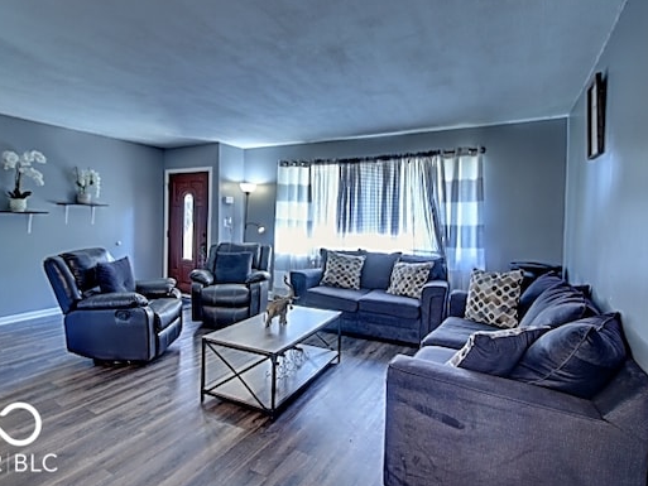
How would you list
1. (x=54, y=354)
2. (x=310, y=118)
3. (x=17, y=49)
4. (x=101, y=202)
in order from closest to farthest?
1. (x=17, y=49)
2. (x=54, y=354)
3. (x=310, y=118)
4. (x=101, y=202)

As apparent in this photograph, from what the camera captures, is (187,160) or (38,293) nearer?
(38,293)

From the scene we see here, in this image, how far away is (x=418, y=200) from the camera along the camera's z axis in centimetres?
519

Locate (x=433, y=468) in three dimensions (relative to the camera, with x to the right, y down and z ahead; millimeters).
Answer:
(472, 981, 1808)

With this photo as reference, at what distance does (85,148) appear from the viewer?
208 inches

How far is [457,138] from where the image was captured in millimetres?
5010

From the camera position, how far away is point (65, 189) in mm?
5060

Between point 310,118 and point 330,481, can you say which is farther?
point 310,118

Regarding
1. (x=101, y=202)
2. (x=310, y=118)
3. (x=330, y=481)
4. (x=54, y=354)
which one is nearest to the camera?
(x=330, y=481)

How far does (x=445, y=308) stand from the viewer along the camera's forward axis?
409 centimetres

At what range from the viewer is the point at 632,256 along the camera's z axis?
192 centimetres

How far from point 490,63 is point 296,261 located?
12.7ft

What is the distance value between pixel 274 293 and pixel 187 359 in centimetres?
256

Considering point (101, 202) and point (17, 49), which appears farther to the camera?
point (101, 202)

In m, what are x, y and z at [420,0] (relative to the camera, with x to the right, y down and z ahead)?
(0.49, -1.24, 2.06)

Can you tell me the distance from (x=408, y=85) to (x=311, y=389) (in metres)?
2.59

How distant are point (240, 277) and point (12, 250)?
2724 mm

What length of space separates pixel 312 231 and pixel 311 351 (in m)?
2.48

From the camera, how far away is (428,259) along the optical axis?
4.82 m

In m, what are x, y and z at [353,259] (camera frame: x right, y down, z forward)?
(0.36, 0.21, 5.16)

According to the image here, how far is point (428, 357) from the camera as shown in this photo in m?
2.60

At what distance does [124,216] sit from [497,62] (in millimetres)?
5302

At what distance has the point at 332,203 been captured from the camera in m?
5.81
